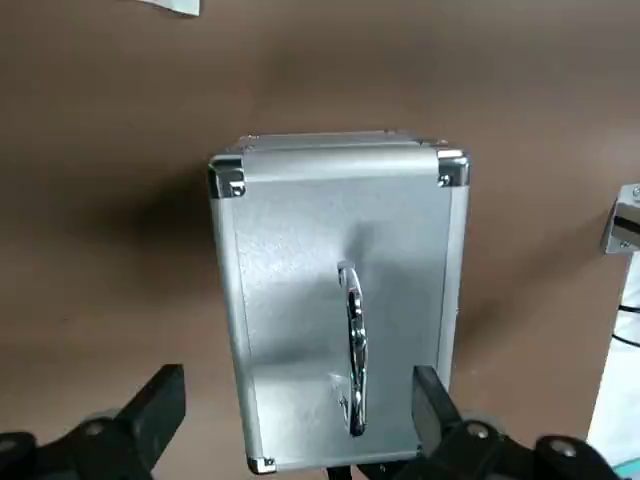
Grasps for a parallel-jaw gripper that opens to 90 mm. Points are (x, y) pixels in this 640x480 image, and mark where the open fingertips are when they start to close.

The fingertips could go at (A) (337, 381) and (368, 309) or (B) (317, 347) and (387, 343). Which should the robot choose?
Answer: B

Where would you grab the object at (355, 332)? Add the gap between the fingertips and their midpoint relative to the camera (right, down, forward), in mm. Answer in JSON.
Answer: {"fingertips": [[327, 346], [378, 341]], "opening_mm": 33, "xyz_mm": [20, 64, 250]}

